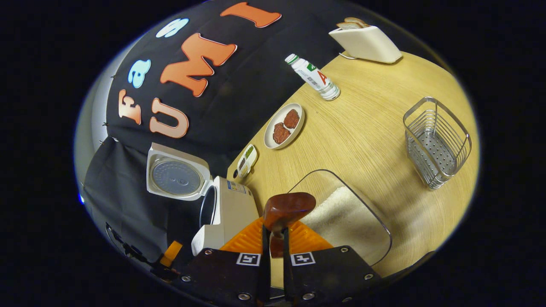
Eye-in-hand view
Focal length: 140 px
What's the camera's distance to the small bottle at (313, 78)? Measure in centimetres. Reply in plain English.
The z-distance from the camera to the small bottle at (313, 78) is 29.0 cm.
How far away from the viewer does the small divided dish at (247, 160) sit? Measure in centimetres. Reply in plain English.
From the viewpoint of this photo, the small divided dish at (247, 160) is 62.7 cm away.
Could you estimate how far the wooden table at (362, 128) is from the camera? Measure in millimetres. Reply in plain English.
The wooden table at (362, 128) appears at a camera distance of 244 mm.
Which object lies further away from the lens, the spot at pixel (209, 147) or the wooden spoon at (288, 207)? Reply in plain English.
For the spot at pixel (209, 147) versus the wooden spoon at (288, 207), the deeper object is the spot at pixel (209, 147).
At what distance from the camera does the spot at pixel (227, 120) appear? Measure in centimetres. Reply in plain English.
The range from the camera to the spot at pixel (227, 120) is 72.9 cm.
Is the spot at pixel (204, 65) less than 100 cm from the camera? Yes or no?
yes
